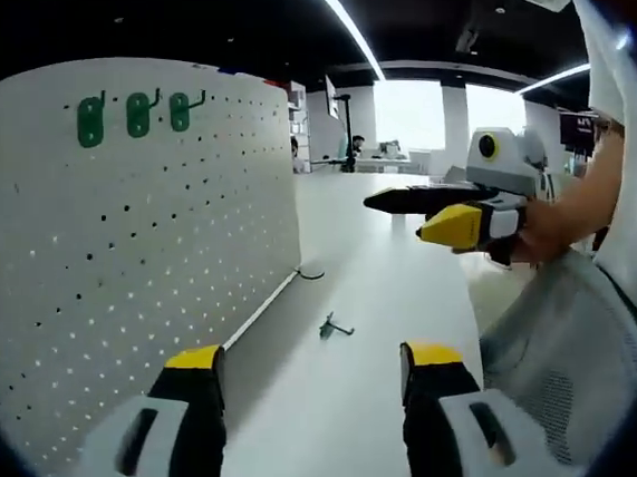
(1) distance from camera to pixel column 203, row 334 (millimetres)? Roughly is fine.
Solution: 259 millimeters
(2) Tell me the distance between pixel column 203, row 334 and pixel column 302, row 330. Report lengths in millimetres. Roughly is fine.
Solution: 147 millimeters
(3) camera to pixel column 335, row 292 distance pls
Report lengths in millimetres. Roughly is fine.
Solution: 426 millimeters
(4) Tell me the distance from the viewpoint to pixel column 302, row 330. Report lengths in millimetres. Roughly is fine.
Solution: 338 millimeters
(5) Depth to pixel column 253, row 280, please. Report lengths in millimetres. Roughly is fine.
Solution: 359 millimeters
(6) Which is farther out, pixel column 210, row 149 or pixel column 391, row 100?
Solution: Pixel column 391, row 100
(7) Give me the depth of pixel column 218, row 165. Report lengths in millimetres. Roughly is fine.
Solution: 261 millimeters
